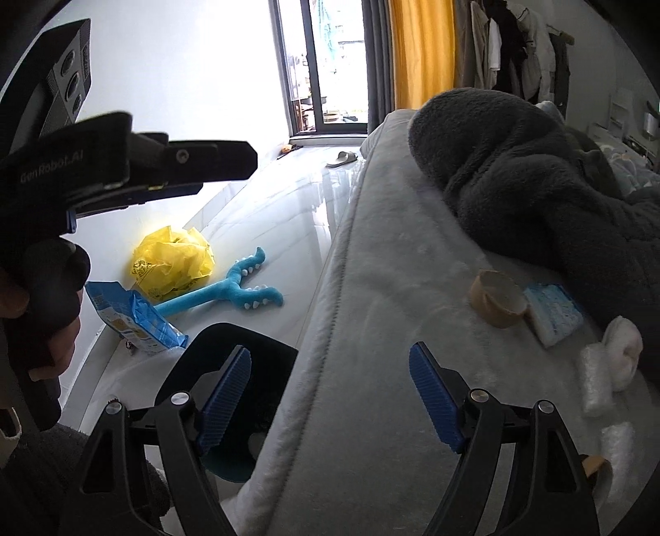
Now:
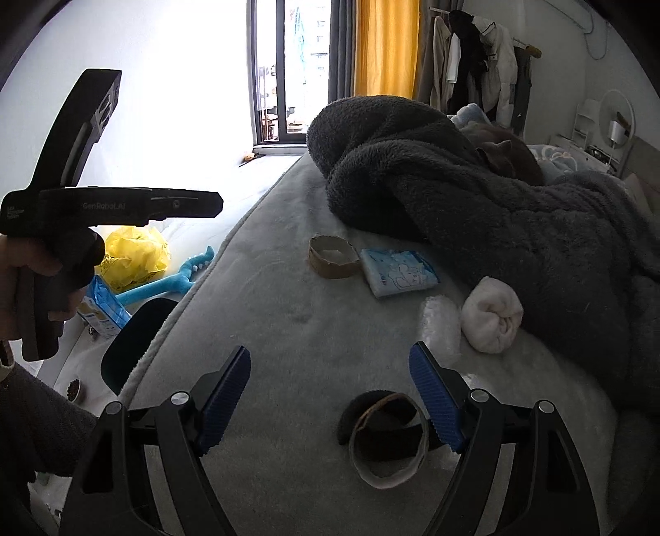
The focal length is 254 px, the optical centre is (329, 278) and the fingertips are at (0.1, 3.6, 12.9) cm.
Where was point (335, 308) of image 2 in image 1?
[517, 368]
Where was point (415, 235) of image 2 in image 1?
[551, 262]
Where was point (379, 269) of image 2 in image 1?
[547, 315]
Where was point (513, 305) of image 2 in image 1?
[640, 346]
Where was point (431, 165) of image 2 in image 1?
[587, 194]
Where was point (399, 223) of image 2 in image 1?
[534, 247]
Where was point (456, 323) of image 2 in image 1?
[609, 371]
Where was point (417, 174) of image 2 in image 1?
[574, 202]
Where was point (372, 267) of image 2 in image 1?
[543, 313]
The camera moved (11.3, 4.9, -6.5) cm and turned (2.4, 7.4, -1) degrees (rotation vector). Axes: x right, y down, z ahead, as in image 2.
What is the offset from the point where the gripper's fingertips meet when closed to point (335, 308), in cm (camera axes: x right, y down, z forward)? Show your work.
In image 1: (517, 368)
Lens distortion: too large to triangulate
Estimated depth ≈ 21.7 cm
Right of the camera = (x - centre x) * depth / focal length = (335 - 329) * 21.7 / 254 = 0.5 cm
Down from the camera = (y - centre y) * depth / focal length = (308 - 278) * 21.7 / 254 = 2.6 cm
Offset = (right, down, depth) - fingertips = (0.5, 2.6, 21.7) - (0.1, 3.6, 12.9) = (0.4, -1.0, 8.8) cm
Would the fingertips close on that exact spot? no
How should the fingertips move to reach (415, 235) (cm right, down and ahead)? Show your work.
In image 1: (551, 262)
Lens distortion: too large to triangulate
Estimated depth ≈ 30.3 cm
Right of the camera ≈ 10.7 cm
Down from the camera ≈ -5.4 cm
Offset = (right, down, depth) - fingertips = (10.7, -5.4, 30.3) - (0.1, 3.6, 12.9) = (10.6, -9.0, 17.4) cm
Would the fingertips close on that exact spot? no
